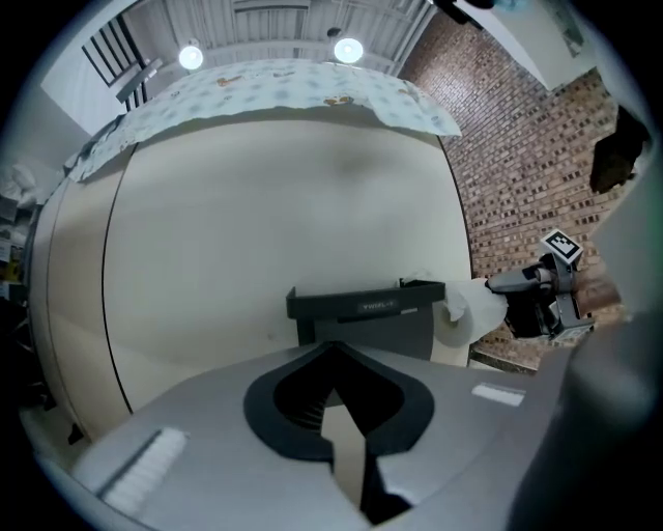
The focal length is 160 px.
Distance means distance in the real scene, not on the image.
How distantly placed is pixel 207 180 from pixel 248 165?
77 millimetres

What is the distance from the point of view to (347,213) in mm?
242

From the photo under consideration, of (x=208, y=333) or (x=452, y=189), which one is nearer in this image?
(x=208, y=333)

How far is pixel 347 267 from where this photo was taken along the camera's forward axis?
23.2 cm

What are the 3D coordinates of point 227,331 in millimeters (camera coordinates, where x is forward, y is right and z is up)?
(195, -151, -98)

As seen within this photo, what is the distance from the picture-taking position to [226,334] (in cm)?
19.4

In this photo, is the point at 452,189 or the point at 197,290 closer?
the point at 197,290

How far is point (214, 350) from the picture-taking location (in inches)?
7.39

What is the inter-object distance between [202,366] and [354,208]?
1.169ft

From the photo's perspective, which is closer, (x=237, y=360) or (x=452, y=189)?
(x=237, y=360)

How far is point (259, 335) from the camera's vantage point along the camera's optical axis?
0.658 ft

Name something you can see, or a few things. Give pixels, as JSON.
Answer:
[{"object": "white toilet paper roll", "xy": [463, 311]}, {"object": "black holder", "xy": [362, 307]}]

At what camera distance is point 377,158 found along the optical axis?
0.267 metres

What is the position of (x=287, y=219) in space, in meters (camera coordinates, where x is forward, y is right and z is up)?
(0.227, -0.065, 0.068)

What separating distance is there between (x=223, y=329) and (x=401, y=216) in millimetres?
344

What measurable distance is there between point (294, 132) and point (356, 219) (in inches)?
8.47

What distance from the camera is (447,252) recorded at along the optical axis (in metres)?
0.270

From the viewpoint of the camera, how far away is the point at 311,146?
247 millimetres
